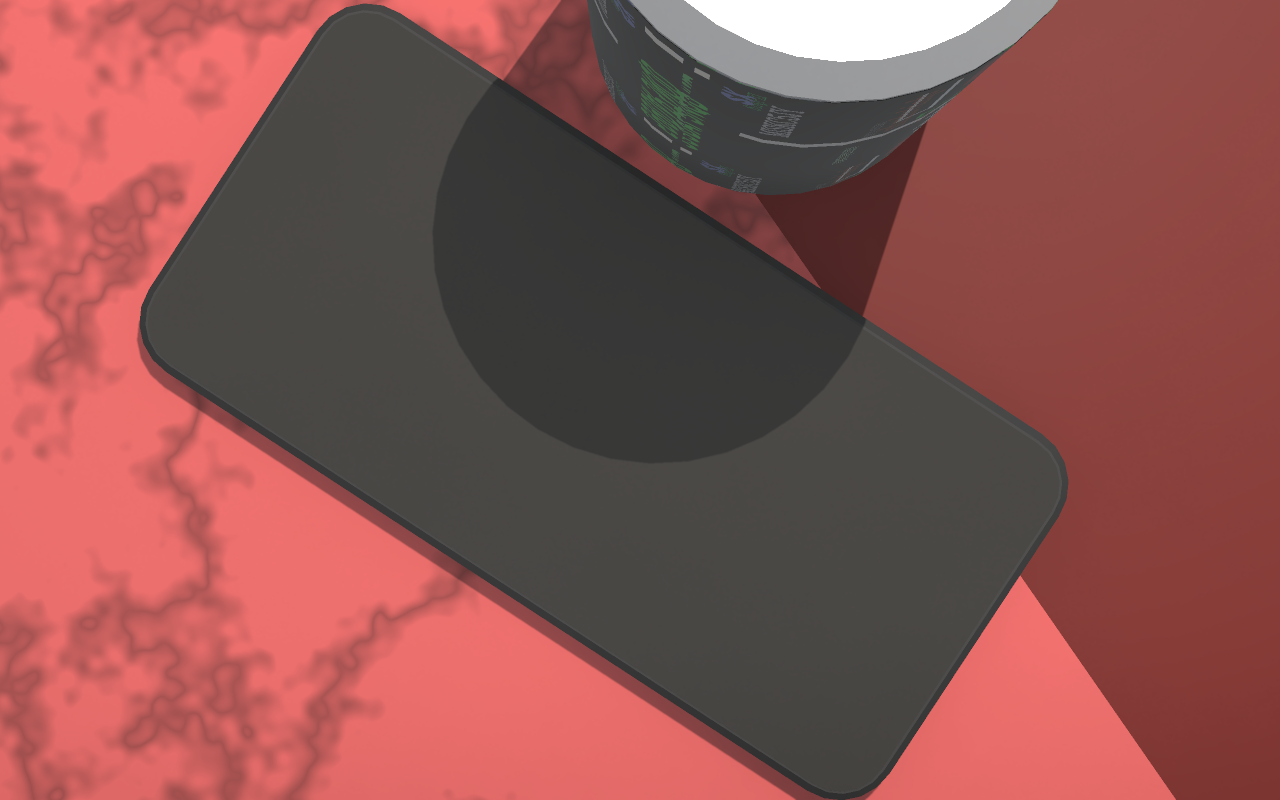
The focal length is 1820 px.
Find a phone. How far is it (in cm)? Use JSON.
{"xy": [603, 402], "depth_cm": 32.6}
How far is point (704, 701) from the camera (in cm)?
32.7
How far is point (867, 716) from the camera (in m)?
0.327
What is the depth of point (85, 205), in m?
0.334
